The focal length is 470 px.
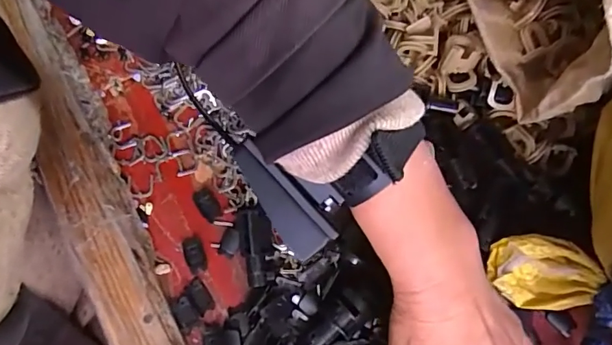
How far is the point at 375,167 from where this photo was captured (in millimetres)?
206

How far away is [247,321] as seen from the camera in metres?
0.313

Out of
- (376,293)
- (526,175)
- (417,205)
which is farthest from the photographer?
(526,175)

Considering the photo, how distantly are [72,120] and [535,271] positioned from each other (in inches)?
13.54

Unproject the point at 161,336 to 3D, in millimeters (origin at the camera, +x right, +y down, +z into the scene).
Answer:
(-94, 107, 302)

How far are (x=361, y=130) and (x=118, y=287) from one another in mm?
209

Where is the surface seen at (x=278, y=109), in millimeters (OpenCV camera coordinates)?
(-12, -27, 196)

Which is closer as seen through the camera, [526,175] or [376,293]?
[376,293]

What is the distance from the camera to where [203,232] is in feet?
1.086

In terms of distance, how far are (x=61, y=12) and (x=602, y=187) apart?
40.0 centimetres

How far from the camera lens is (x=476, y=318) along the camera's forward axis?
23.9cm

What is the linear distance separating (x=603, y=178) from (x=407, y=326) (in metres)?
0.136

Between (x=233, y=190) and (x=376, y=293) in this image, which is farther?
(x=233, y=190)

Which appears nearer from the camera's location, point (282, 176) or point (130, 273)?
point (282, 176)

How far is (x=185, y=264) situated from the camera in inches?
12.93

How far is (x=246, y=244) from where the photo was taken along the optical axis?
1.047 feet

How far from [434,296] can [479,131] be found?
0.151 meters

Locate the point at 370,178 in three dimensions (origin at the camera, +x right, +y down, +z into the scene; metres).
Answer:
(0.029, 0.003, 0.208)

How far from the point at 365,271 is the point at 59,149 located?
0.756 ft

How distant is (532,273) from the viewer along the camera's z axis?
1.041 feet

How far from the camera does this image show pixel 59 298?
356 mm

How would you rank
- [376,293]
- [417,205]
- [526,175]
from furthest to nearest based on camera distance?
1. [526,175]
2. [376,293]
3. [417,205]

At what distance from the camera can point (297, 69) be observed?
0.185m
